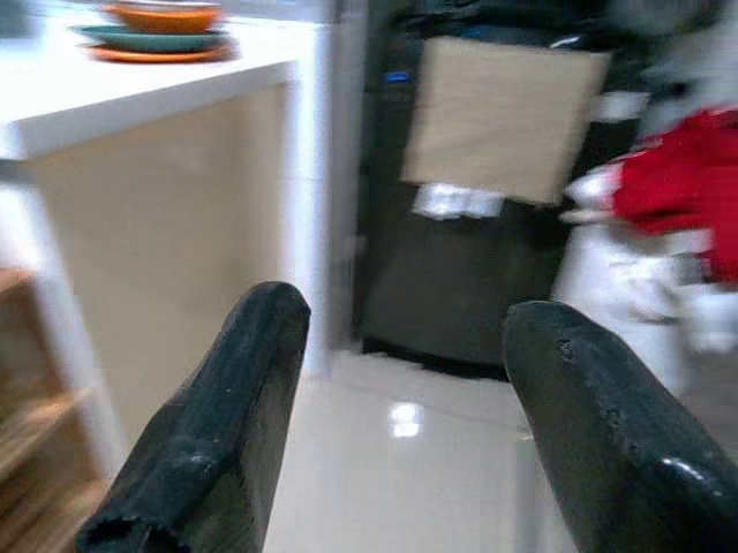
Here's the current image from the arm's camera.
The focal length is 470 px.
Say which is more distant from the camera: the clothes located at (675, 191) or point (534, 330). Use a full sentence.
Out of the clothes located at (675, 191) and point (534, 330), the one further from the camera is the clothes located at (675, 191).

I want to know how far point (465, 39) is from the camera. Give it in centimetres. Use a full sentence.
In this image, the depth of point (465, 39) is roughly 85.7 cm.

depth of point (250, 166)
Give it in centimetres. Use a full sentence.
Point (250, 166) has a depth from the camera of 81.6 cm.

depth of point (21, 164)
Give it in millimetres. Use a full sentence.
The distance from the camera to point (21, 164) is 427 mm.

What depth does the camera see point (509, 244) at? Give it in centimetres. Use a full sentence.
Point (509, 244) appears at a camera distance of 98.1 cm.

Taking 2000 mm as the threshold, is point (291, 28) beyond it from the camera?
No.

